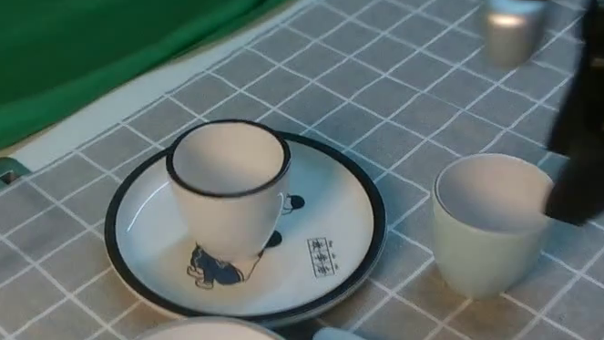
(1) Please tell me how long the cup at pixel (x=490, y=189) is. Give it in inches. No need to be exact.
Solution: 4 inches
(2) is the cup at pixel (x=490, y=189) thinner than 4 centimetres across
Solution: no
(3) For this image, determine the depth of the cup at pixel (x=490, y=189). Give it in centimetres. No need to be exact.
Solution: 52 centimetres
